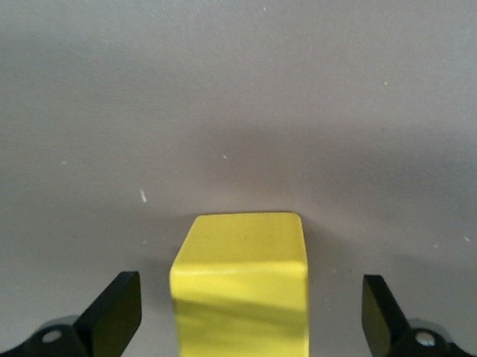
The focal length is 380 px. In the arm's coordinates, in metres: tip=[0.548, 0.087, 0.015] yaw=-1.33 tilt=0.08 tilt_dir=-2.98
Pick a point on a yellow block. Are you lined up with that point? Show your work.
Yellow block: pixel (240, 302)
Going straight down, the gripper lands at: (255, 283)
Offset right in the picture ≈ -0.002 m
Offset up in the picture ≈ 0.012 m, after correcting for the viewing angle (in raw pixels, the point is below the landing spot)
Picture right, in the arm's axes = (cos(yaw), sin(yaw)) = (cos(-1.33), sin(-1.33)) = (0.238, -0.971)
Picture up, in the arm's axes = (-sin(yaw), cos(yaw)) = (0.971, 0.238)
Move = offset right * picture right + offset up * picture up = -0.002 * (0.238, -0.971) + 0.012 * (0.971, 0.238) = (0.011, 0.005) m
Target = tip + move = (0.548, 0.087) + (0.011, 0.005) = (0.559, 0.092) m
Distance to move = sqrt(0.011^2 + 0.005^2) = 0.012 m
Lined up (within 0.02 m)? 0.012 < 0.02, so yes
